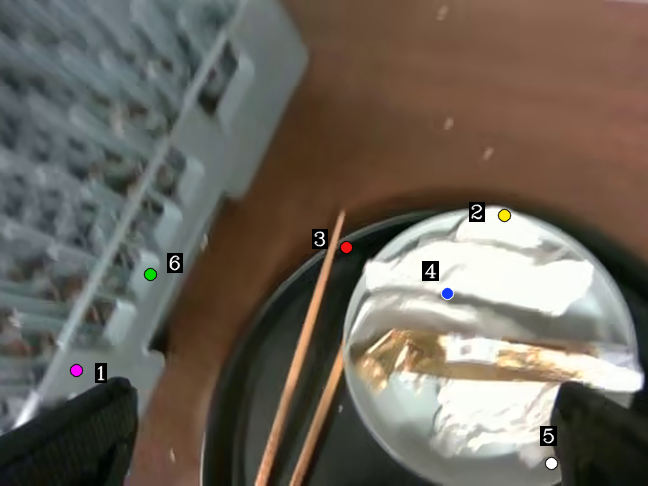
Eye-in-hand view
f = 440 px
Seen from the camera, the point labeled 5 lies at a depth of 26.4 centimeters.
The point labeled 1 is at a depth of 30.5 centimeters.
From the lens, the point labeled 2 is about 30.8 centimeters away.
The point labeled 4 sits 32.0 centimeters from the camera.
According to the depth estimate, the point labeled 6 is 33.9 centimeters from the camera.
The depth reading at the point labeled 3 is 34.6 centimeters.
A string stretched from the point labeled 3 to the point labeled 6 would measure 15.1 centimeters.
